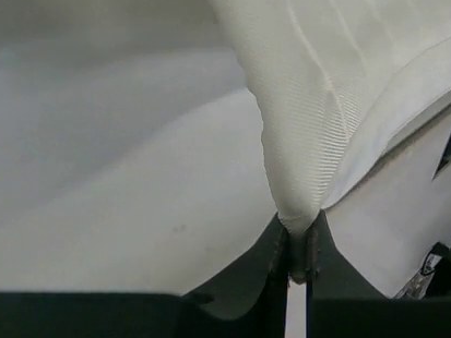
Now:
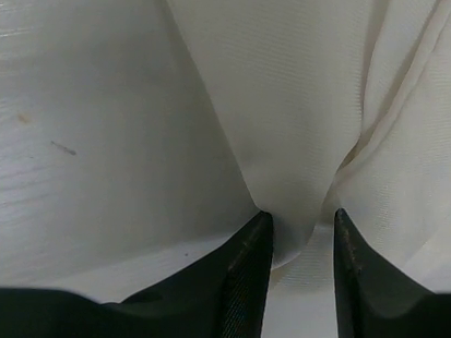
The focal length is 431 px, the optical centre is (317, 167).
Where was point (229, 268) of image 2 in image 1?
on the gripper
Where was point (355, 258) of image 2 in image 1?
on the gripper
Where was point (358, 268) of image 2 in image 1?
on the gripper
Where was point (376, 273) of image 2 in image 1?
on the gripper
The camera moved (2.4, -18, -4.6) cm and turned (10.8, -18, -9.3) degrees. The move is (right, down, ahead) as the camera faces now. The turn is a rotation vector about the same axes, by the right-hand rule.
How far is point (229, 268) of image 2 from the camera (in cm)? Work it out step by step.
Match in image 1: it moves with the camera, so can't triangulate
Depth by eye ≈ 9.2 cm
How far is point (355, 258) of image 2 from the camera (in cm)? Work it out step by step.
Match in image 1: it moves with the camera, so can't triangulate
Depth by eye ≈ 9.8 cm
